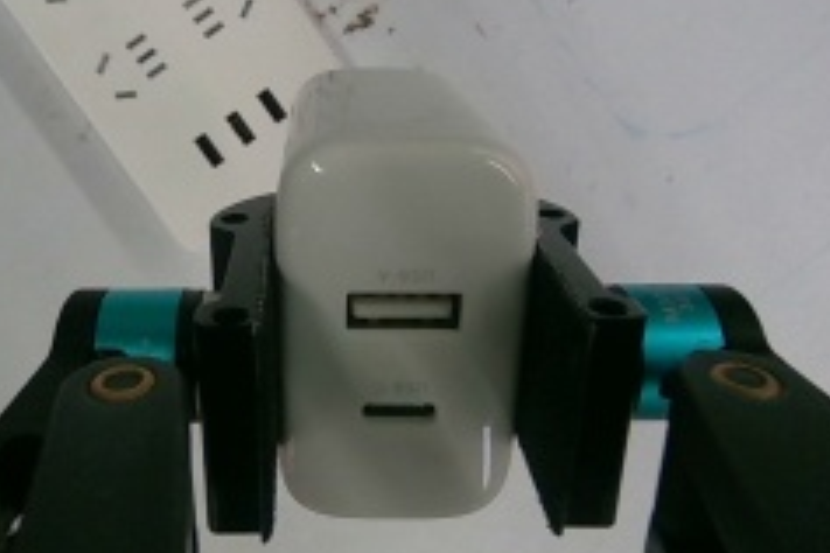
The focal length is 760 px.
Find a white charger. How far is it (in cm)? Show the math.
Pixel: (404, 239)
Endpoints: (281, 294), (523, 294)
Span in the image = 523 - 281 = 242 px
Real span: about 2.9 cm
Depth = focal length * real span / span in the image = 760 * 2.9 / 242 = 9.1 cm
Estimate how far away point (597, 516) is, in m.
0.086
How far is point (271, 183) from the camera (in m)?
0.275
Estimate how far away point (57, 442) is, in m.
0.063
